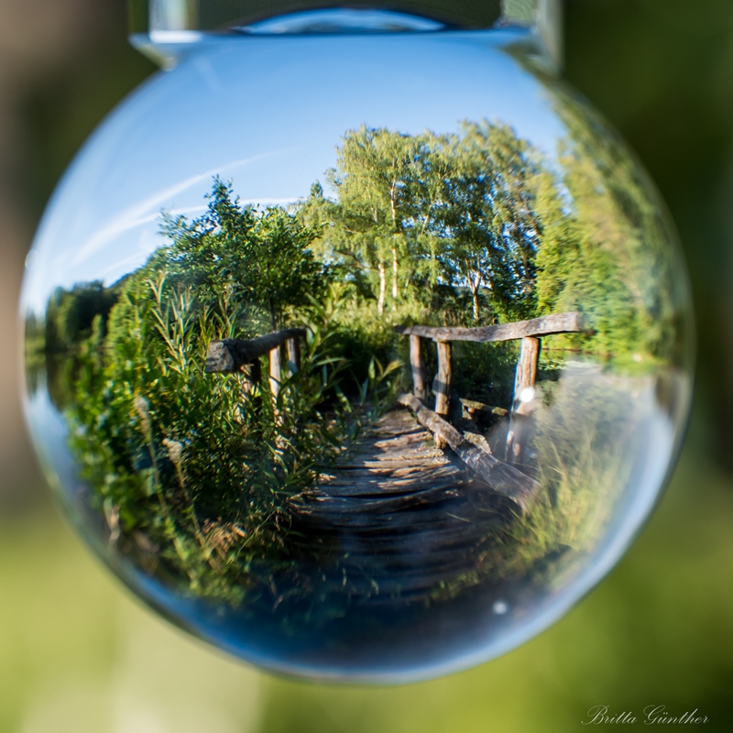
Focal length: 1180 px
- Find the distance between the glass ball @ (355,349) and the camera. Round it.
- The glass ball @ (355,349) sits about 13 centimetres away.
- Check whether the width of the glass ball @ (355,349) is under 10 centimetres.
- yes
